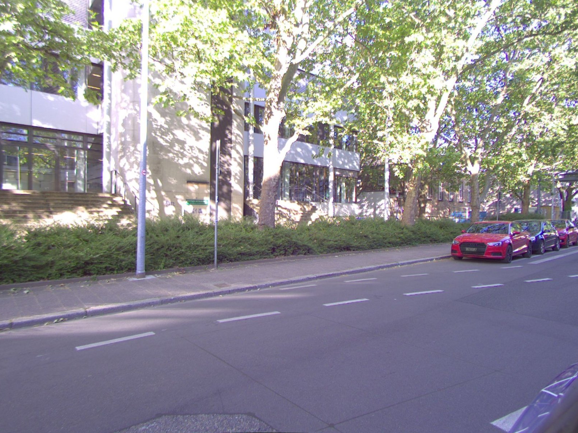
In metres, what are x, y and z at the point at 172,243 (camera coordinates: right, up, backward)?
(-2.96, -0.66, -8.94)

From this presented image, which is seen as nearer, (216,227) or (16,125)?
(216,227)

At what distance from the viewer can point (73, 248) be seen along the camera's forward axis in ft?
24.6

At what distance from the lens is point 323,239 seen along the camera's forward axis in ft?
42.2

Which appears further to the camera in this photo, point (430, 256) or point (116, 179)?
point (116, 179)

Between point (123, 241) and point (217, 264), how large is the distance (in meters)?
2.38

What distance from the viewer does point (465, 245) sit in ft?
41.9

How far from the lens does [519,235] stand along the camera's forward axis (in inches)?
525

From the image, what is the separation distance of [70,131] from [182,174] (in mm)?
6785

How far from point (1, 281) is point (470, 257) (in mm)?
14037

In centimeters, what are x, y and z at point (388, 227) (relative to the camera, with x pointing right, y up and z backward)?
(441, -46, -1625)

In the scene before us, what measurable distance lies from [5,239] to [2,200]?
23.9 feet

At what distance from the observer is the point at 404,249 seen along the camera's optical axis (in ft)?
49.5

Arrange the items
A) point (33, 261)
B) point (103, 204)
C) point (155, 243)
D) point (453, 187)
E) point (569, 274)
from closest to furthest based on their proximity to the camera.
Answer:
point (33, 261), point (155, 243), point (569, 274), point (103, 204), point (453, 187)

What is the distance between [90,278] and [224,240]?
366 cm

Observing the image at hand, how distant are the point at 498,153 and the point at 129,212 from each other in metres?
23.8

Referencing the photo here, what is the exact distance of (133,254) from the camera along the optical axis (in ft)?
27.0

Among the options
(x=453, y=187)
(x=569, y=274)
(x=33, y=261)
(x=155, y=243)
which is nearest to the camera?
(x=33, y=261)

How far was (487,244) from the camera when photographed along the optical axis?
41.2 feet

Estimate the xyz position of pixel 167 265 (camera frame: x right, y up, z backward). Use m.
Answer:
(-2.98, -1.15, -8.59)

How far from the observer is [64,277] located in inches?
273

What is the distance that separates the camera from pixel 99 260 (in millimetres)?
7500

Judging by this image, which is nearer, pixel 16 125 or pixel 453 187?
pixel 16 125
